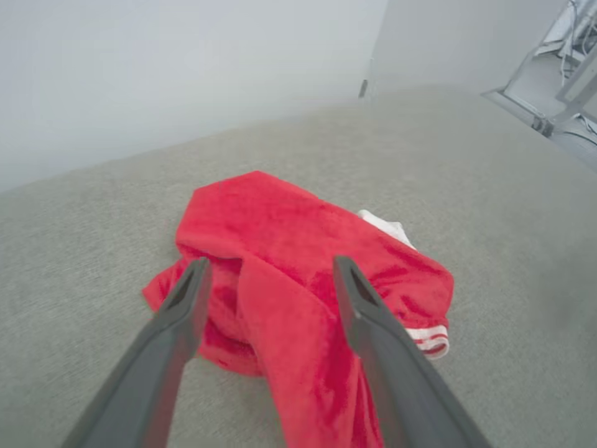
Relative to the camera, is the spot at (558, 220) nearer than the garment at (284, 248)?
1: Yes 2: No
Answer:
2: No
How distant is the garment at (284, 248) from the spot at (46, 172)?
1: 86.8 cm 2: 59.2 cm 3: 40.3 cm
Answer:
3: 40.3 cm
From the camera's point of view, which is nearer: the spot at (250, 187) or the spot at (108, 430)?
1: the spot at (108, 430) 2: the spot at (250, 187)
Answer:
1: the spot at (108, 430)
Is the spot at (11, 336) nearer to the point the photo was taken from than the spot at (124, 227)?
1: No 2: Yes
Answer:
2: Yes
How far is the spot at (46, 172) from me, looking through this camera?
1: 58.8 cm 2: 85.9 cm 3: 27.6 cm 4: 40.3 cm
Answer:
4: 40.3 cm
